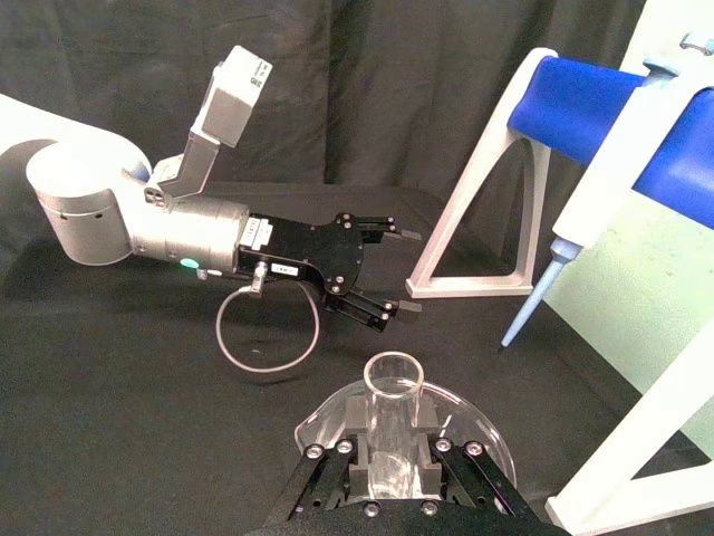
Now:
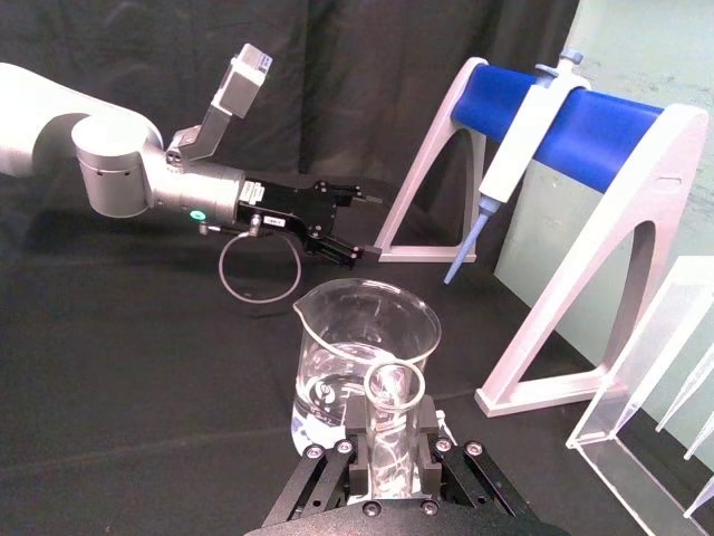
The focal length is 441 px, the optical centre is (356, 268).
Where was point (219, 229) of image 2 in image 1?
[220, 273]
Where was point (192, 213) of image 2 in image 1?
[182, 261]
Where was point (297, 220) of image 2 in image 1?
[313, 269]
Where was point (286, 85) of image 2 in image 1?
[308, 85]
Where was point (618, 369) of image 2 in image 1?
out of view
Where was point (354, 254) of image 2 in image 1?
[385, 313]
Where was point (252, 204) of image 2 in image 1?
[256, 250]
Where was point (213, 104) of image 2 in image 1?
[194, 130]
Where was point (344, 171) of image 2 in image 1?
[376, 178]
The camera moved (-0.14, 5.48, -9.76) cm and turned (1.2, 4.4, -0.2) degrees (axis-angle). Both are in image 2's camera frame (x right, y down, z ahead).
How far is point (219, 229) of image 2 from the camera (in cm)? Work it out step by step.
Match in image 1: (220, 273)
Lens distortion: small
Without the rotation = (220, 273) rotated by (-1.2, -4.4, 0.2) degrees = (182, 282)
Disparity in y = 282 - 229 = 53 px
Pixels from centre = 282 - 268 = 14 px
Depth = (focal length * move down - pixels from centre * move ahead) / disparity = (441 * 5.48 - 14 * (-9.76)) / 53 = (2416.68 - (-136.64)) / 53 = 2553.32 / 53 = 48.2 cm
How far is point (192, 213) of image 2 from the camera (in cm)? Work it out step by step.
Match in image 1: (182, 261)
Lens distortion: small
Without the rotation = (182, 261) rotated by (-1.2, -4.4, 0.2) degrees = (142, 269)
Disparity in y = 269 - 213 = 56 px
Pixels from centre = 269 - 268 = 1 px
Depth = (focal length * move down - pixels from centre * move ahead) / disparity = (441 * 5.48 - 1 * (-9.76)) / 56 = (2416.68 - (-9.76)) / 56 = 2426.44 / 56 = 43.3 cm
